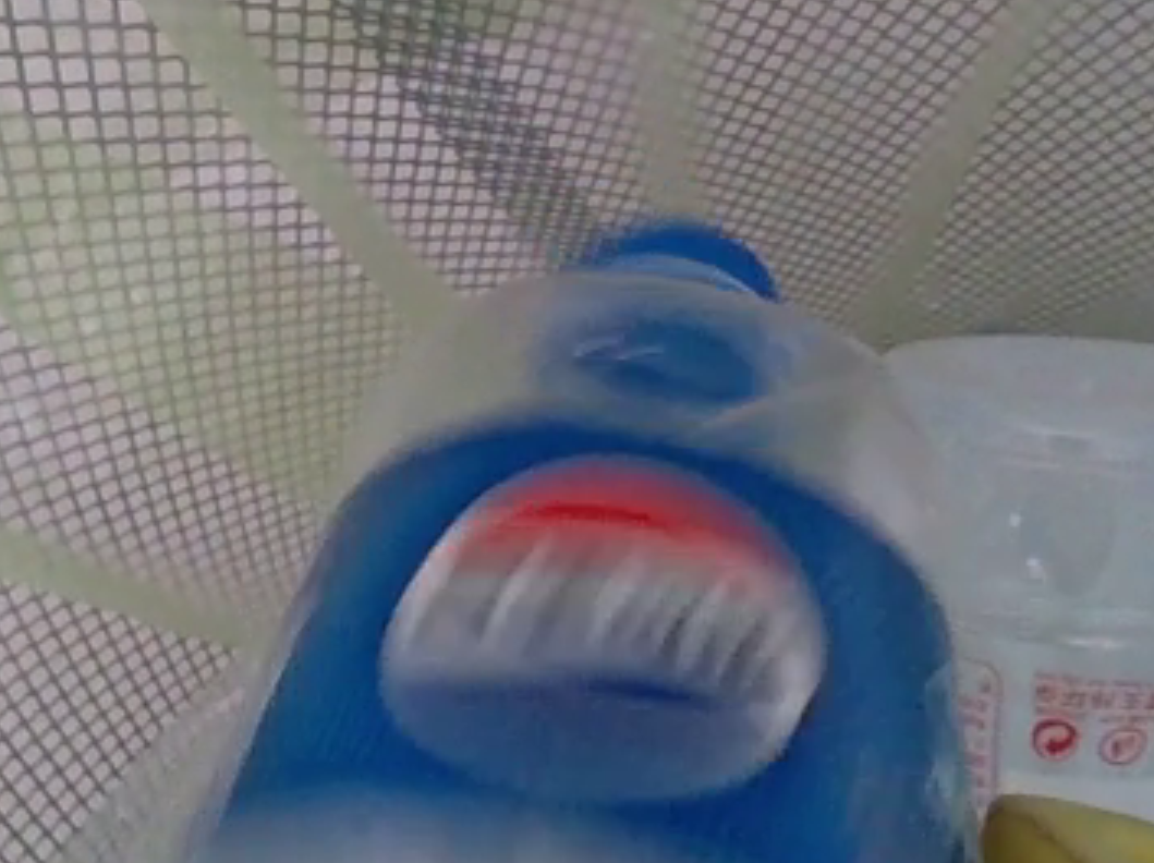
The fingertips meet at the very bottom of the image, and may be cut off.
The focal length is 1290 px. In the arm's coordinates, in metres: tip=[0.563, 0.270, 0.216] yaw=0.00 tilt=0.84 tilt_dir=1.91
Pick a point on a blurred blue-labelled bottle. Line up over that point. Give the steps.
Blurred blue-labelled bottle: at (603, 691)
Spot straight below the gripper: (466, 854)
Offset right in the image ≈ 0.014 m
Offset up in the image ≈ 0.010 m
Image right, in the arm's axes = (cos(yaw), sin(yaw)) = (cos(0.00), sin(0.00)) = (1.000, 0.000)
Image up, in the arm's axes = (-sin(yaw), cos(yaw)) = (0.000, 1.000)
Move = offset right * image right + offset up * image up = 0.014 * (1.000, 0.000) + 0.010 * (0.000, 1.000) = (0.014, 0.010) m
Target = tip + move = (0.563, 0.270) + (0.014, 0.010) = (0.577, 0.280) m
Length of the move = sqrt(0.014^2 + 0.010^2) = 0.017 m
Lined up before the move (within 0.02 m)? 0.017 < 0.02, so yes
